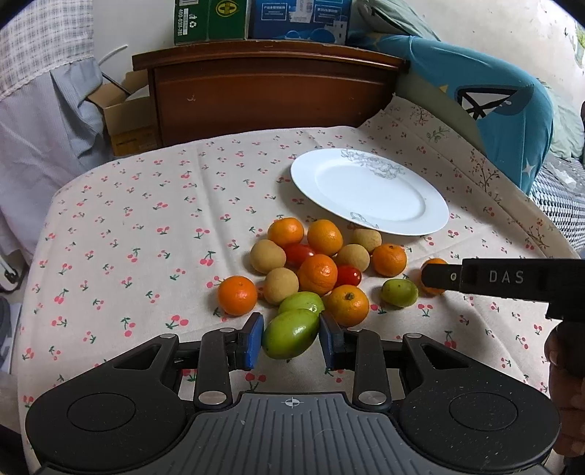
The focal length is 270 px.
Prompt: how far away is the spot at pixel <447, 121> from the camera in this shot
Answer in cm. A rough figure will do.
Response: about 36 centimetres

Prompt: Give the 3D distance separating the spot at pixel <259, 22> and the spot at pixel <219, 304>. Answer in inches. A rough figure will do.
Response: about 27 inches

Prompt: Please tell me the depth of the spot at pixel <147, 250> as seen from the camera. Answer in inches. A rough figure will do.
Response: about 9 inches

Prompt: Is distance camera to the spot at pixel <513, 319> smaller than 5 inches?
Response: no

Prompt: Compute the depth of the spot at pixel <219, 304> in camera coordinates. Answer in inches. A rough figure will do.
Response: about 8 inches

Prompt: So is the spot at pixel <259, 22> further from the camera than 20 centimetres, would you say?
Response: yes

